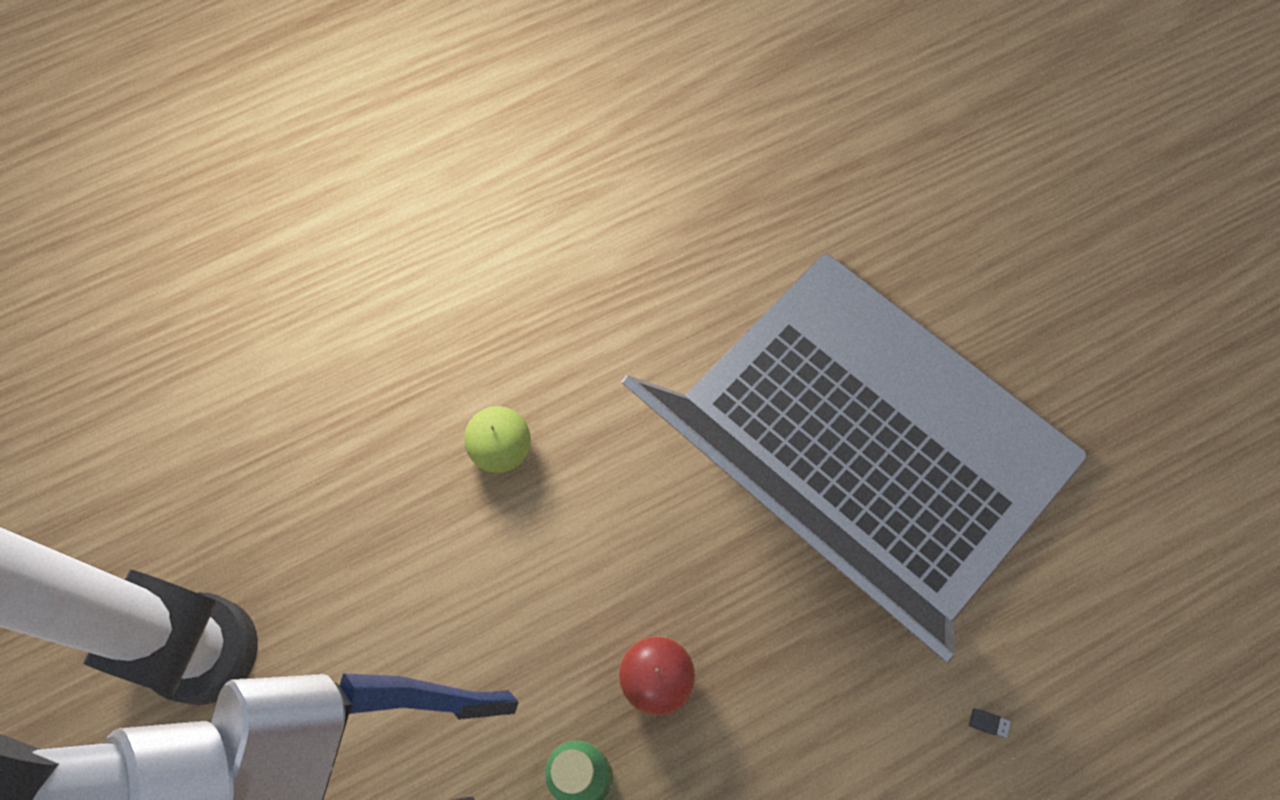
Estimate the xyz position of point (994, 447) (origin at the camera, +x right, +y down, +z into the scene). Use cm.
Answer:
(32.6, 4.4, 100.1)

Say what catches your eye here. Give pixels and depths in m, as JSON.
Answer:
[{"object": "laptop", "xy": [875, 446], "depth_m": 1.003}, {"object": "plug", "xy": [989, 723], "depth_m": 0.919}]

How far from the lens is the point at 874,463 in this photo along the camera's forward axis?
3.274 ft

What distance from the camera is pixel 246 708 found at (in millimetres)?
506

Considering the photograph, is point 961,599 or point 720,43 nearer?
point 961,599

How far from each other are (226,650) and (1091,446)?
0.795 m

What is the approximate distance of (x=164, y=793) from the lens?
48.1 centimetres

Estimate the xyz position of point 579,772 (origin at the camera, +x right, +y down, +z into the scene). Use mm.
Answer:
(-44, 270, 788)

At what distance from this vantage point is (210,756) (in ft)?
1.647

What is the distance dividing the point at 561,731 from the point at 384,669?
165 millimetres

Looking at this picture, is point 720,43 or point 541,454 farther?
point 720,43

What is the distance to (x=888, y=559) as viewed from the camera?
3.170 ft

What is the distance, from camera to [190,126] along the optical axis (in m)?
1.159

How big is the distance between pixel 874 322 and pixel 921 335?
4.6 cm

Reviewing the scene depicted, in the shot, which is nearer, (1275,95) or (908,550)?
(908,550)

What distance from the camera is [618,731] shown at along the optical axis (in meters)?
0.931

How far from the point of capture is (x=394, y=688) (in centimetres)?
56.0

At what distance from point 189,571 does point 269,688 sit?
0.520 m
